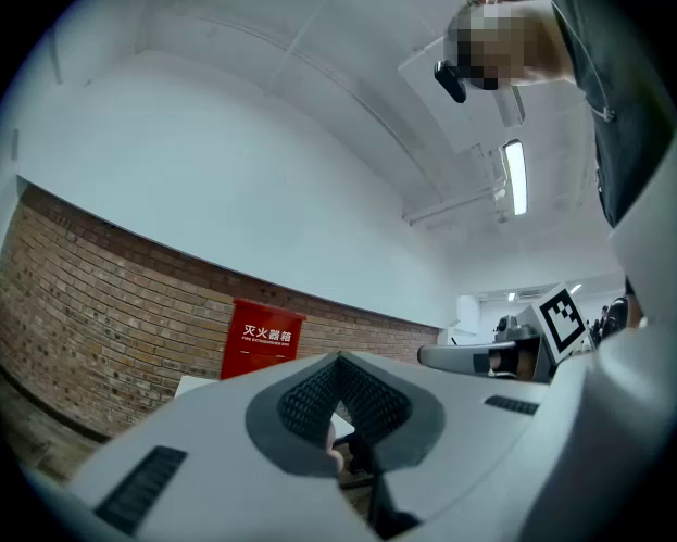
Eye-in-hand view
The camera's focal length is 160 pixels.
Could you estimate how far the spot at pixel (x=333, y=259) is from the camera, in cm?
129.5
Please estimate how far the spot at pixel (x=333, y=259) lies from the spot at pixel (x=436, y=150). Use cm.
191.9
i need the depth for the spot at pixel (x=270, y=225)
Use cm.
100.1
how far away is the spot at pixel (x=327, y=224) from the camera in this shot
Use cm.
130.0
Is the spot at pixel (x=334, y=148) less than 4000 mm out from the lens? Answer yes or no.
yes
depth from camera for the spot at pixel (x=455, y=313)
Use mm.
2894
